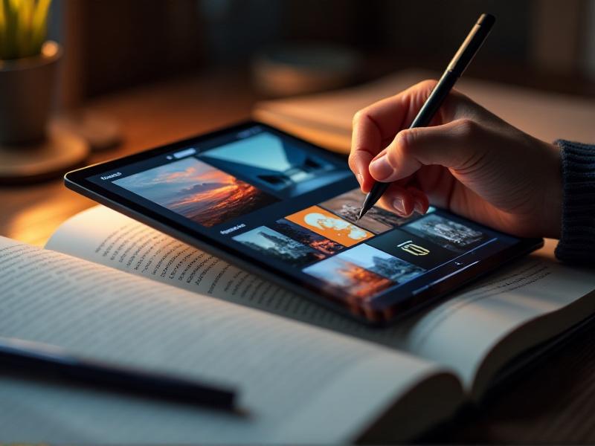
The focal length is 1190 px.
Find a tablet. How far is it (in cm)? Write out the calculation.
Pixel: (299, 222)
Endpoints: (68, 174), (541, 244)
Span in pixels = √((541 − 68)² + (244 − 174)²) = 478 px
Actual span ≈ 25.5 cm
Depth = focal length × actual span / span in pixels = 1190 × 25.5 / 478 = 63.5 cm
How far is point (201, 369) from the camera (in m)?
0.52
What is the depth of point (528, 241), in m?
0.65
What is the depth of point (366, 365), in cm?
52.2
